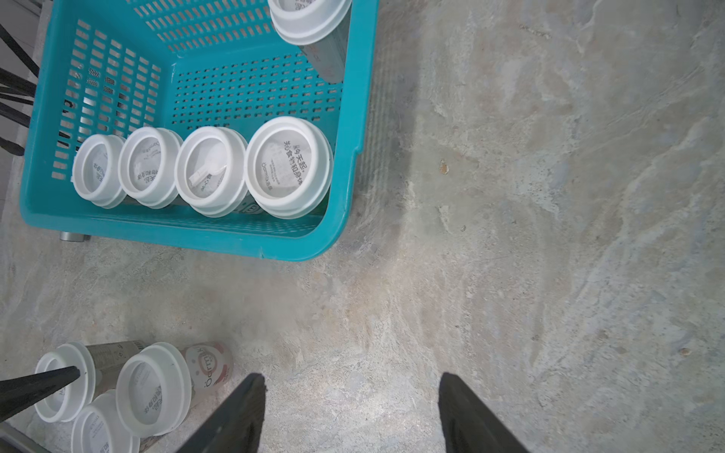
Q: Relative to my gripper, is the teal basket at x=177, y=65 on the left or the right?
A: left
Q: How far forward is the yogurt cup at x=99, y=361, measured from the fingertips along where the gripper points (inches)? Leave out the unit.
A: 5.0
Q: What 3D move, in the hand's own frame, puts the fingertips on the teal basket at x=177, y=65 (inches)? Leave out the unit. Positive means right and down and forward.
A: -9.7, -5.1, 13.8
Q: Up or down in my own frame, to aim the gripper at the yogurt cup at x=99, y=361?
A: down
